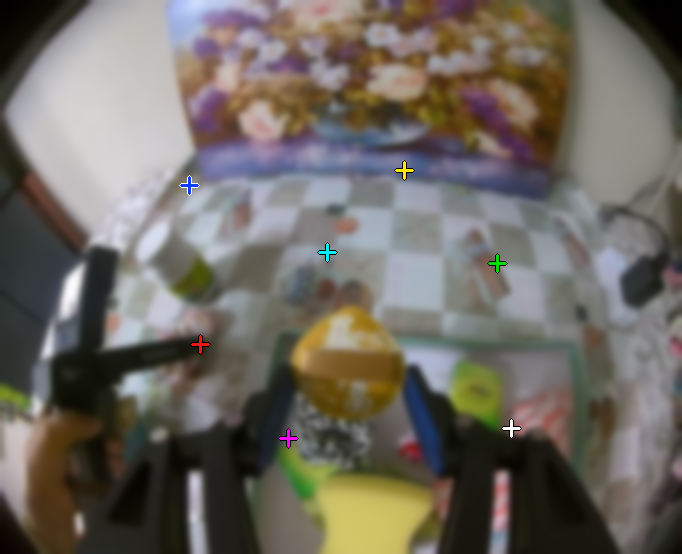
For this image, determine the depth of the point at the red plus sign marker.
24.0 cm.
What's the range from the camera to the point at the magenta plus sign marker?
20.4 cm.
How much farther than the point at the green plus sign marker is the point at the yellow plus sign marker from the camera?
7.7 cm.
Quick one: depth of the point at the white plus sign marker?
16.2 cm.
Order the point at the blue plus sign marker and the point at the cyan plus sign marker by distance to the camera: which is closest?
The point at the cyan plus sign marker.
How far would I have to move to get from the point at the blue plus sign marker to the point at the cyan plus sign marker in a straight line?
35.2 cm.
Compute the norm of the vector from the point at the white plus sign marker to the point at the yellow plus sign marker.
34.5 cm.
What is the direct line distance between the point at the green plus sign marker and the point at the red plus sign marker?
33.6 cm.
